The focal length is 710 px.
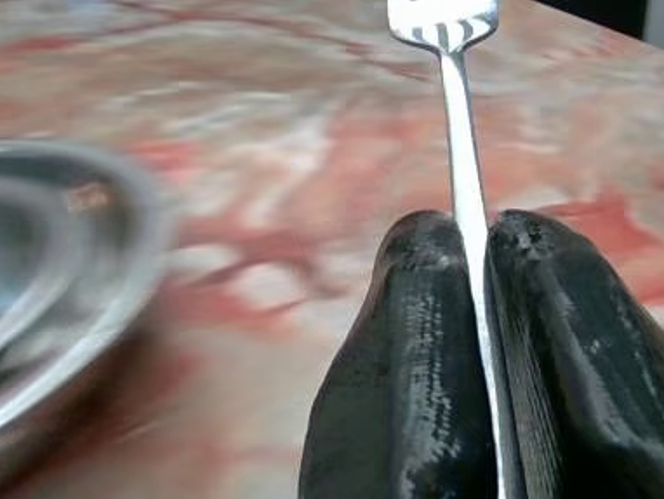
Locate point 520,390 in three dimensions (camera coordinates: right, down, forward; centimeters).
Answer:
(2.0, 1.5, 7.6)

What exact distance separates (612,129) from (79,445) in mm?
296

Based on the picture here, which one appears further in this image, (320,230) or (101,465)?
(320,230)

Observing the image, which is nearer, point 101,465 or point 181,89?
point 101,465

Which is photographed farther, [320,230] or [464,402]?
[320,230]

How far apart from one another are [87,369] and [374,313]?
0.400ft

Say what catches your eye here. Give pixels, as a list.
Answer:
- fork (449, 89)

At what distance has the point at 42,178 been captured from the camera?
25.9cm

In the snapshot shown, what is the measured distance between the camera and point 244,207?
0.32m

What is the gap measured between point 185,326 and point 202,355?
18mm

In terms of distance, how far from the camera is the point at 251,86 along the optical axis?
1.516ft

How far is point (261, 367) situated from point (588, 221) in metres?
0.15

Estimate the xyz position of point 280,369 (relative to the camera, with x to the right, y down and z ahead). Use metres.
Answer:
(-0.016, 0.037, 0.226)

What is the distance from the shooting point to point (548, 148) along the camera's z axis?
13.67 inches

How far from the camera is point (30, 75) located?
0.52 meters

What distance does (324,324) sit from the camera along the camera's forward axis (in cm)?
24.3

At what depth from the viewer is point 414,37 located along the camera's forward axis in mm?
144

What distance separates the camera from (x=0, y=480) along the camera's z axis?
187 mm
